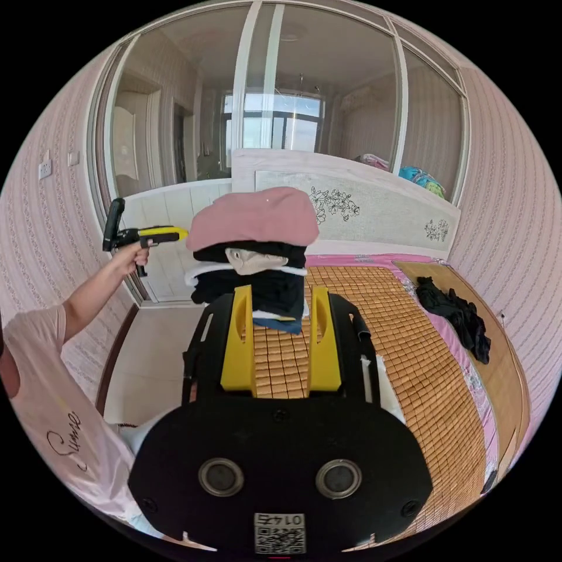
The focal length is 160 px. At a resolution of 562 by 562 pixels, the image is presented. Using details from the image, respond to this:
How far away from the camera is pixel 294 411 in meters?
0.045

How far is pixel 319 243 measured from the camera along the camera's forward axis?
91.5 centimetres

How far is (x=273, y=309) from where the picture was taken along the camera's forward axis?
0.447 m

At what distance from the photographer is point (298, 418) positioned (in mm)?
43

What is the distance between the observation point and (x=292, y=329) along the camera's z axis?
1.631ft

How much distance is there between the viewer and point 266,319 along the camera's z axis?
1.632 feet
